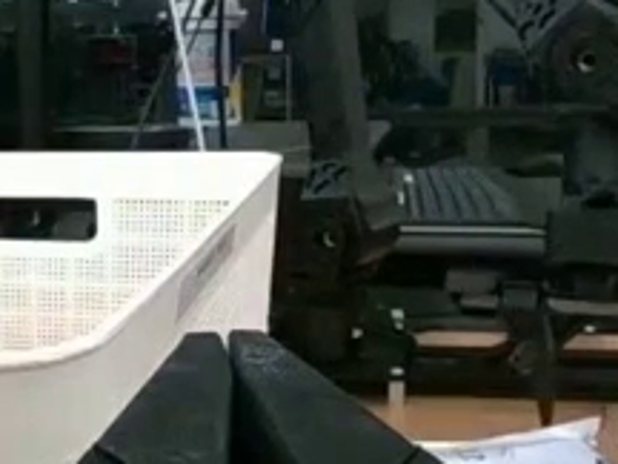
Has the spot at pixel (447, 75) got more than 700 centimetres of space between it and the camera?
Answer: No
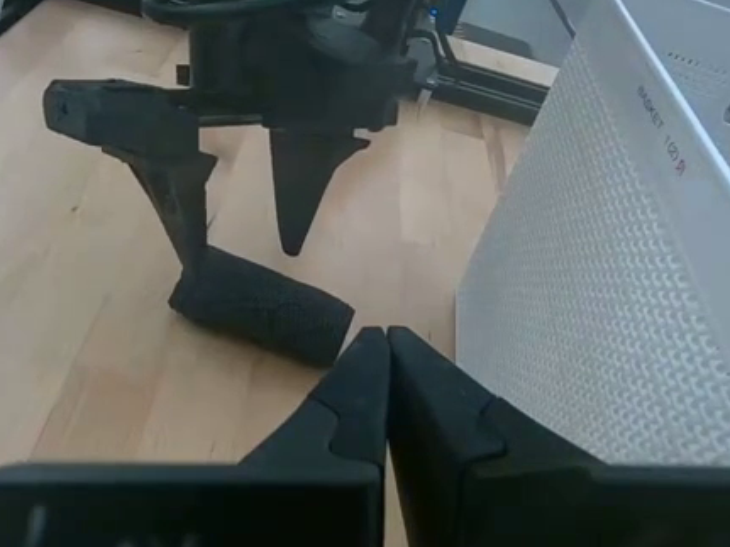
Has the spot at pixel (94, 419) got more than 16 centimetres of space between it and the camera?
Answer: Yes
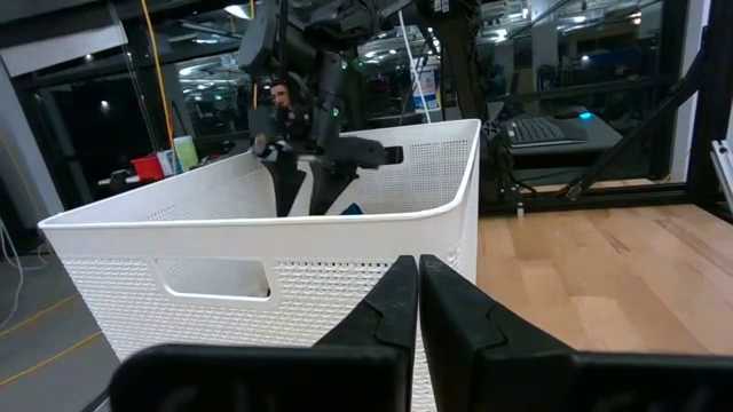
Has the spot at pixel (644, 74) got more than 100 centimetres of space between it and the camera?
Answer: Yes
